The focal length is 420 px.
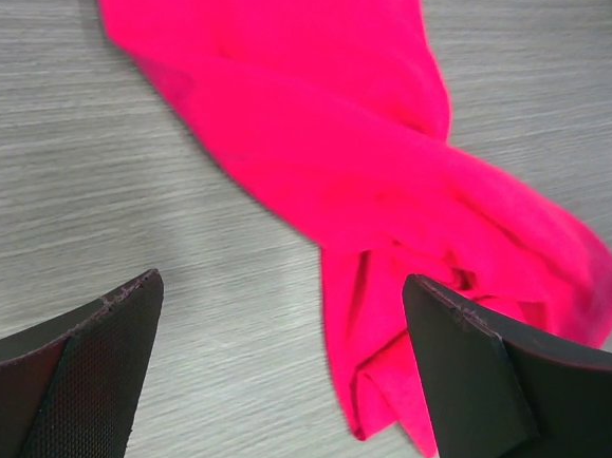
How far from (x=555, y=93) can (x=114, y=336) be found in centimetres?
38.7

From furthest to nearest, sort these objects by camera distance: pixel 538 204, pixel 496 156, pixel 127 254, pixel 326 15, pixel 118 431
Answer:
pixel 496 156, pixel 538 204, pixel 326 15, pixel 127 254, pixel 118 431

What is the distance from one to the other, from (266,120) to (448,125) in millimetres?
131

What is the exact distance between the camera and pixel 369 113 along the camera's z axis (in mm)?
244

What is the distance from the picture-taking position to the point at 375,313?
272 mm

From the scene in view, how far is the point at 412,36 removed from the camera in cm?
27.9

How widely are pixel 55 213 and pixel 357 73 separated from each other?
192 millimetres

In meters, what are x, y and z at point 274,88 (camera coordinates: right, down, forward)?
(-0.017, -0.077, 0.227)

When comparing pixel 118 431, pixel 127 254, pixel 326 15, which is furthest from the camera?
pixel 326 15

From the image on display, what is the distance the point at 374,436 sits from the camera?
28.4cm

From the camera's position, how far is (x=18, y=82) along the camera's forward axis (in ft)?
0.653

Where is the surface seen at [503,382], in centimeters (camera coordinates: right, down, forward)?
(4.0, 3.1, 8.5)

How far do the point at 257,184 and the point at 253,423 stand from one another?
0.474 feet

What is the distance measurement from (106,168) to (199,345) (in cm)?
11.0

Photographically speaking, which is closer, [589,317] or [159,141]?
[159,141]

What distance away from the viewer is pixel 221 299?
0.241 m

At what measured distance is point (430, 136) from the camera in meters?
0.277

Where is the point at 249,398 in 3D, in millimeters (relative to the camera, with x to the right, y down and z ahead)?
(-34, 102, 248)

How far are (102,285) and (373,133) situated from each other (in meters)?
0.171

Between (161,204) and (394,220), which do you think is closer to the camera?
(161,204)

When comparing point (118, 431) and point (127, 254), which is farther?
point (127, 254)

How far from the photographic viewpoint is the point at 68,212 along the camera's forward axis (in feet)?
0.683

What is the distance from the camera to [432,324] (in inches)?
4.86
